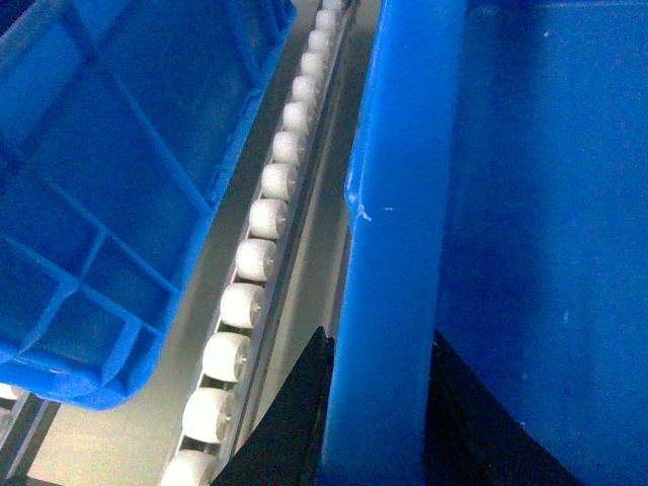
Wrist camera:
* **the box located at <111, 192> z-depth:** 208 millimetres
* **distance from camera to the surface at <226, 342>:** 252 millimetres
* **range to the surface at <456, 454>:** 73 millimetres
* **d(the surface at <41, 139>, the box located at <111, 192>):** 46 millimetres
